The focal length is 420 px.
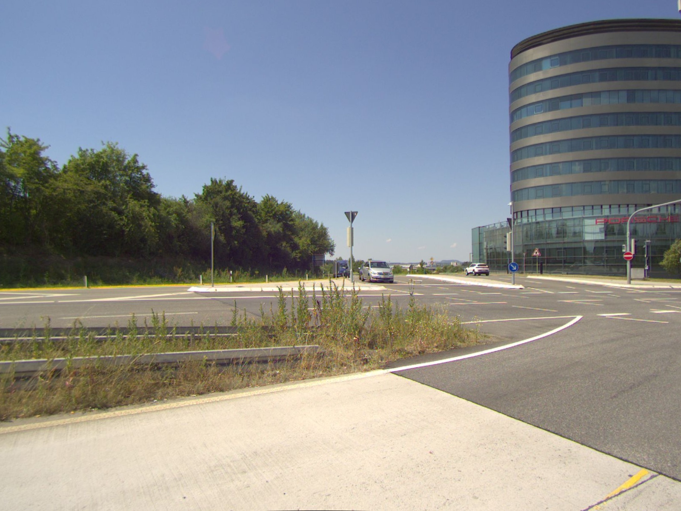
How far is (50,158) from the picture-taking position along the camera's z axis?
26.4 meters

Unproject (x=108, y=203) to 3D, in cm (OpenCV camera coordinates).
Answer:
(-1728, -371, 3034)

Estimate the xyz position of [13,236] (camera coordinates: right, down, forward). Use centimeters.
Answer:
(-2070, -115, 2555)

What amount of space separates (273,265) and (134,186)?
24057mm

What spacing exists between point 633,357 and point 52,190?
3018 centimetres

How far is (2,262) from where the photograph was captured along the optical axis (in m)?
18.7

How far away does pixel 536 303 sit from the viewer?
1543 cm

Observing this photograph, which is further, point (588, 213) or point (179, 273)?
point (588, 213)

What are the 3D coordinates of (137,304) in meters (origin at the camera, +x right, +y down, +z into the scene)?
(-5.74, 1.32, 11.56)

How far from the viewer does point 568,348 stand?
24.8 ft

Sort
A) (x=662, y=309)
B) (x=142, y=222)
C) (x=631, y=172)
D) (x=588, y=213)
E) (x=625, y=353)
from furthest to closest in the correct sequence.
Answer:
1. (x=631, y=172)
2. (x=588, y=213)
3. (x=142, y=222)
4. (x=662, y=309)
5. (x=625, y=353)

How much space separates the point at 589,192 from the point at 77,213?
72.8 meters

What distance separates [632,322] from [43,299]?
16.3 metres

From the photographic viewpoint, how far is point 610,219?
60.4 metres

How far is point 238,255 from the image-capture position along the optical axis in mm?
48617

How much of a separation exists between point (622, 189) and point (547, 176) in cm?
1119

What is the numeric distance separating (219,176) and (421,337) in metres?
43.9

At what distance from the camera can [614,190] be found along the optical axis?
230ft

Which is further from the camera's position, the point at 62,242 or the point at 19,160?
the point at 62,242

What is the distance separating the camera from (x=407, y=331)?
826 cm

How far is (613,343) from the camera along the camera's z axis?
27.0 feet

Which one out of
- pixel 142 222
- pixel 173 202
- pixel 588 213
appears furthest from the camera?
pixel 588 213

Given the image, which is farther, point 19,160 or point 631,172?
point 631,172
